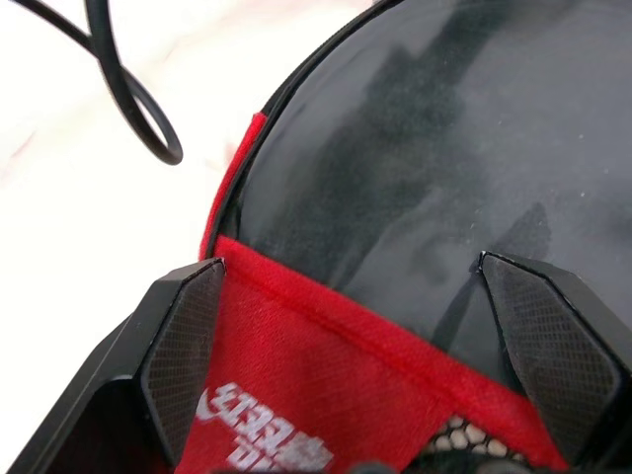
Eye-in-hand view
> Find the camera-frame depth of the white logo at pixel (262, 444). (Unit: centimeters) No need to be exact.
10cm.
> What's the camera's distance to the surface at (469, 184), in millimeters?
114mm.
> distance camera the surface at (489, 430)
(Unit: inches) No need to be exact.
3in.
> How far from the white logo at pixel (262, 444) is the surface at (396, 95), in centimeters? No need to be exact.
11cm.
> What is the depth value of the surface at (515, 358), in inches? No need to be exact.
3in.
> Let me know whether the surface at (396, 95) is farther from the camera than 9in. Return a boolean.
False
